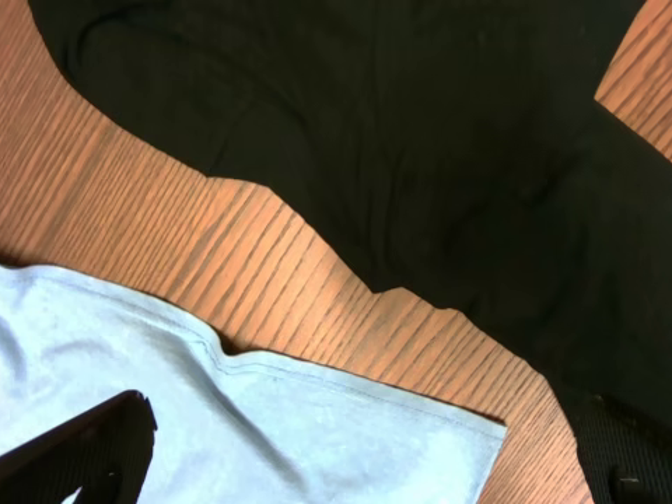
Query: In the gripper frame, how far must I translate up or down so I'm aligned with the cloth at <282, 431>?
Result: Just 15.4 centimeters down.
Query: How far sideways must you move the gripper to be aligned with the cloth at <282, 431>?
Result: About 5.3 centimeters to the left, I think.
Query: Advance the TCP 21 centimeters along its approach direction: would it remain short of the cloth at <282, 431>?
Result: no
